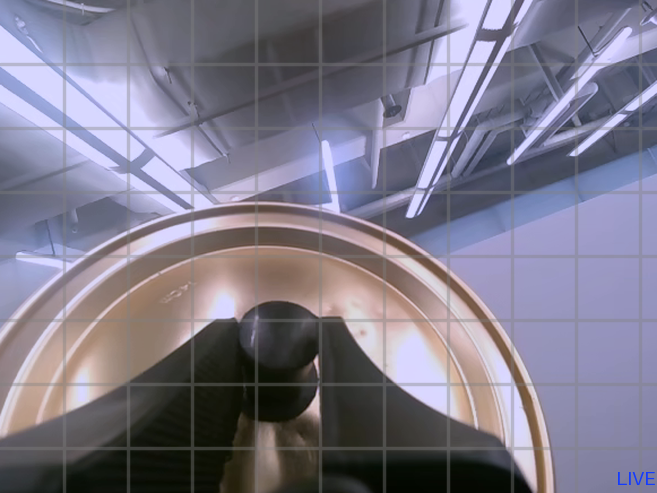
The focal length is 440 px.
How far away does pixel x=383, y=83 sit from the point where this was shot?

About 2.14 metres

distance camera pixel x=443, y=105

About 3.09 metres

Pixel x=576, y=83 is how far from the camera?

About 3.29 metres

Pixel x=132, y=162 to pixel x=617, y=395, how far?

About 1.75 metres

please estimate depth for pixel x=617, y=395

About 0.49 metres

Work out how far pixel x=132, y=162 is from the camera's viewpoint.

About 1.75 metres

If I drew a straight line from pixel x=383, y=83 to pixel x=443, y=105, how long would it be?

About 1.11 metres

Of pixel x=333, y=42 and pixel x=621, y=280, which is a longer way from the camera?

Pixel x=333, y=42

